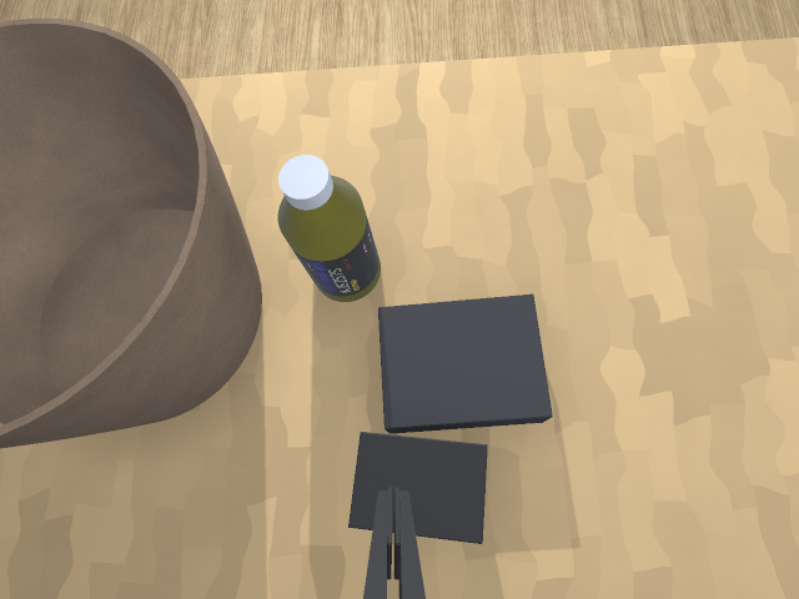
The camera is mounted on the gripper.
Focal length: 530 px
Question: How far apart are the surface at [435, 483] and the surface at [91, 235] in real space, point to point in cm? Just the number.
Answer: 38

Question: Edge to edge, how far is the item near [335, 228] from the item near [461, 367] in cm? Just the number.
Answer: 3

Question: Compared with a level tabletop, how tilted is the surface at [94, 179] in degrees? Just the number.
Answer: 79

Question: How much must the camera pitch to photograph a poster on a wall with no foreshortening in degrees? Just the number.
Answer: 71

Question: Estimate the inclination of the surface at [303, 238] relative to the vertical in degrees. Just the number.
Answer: 29

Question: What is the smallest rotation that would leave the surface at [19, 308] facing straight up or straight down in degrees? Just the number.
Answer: 78

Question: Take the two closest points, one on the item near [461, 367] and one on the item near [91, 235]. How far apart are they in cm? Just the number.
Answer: 9

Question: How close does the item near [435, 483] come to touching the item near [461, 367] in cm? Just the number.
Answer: 1

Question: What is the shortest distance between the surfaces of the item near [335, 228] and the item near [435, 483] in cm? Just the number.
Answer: 12

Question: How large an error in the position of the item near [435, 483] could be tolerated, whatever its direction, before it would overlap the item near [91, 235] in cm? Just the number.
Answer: 11

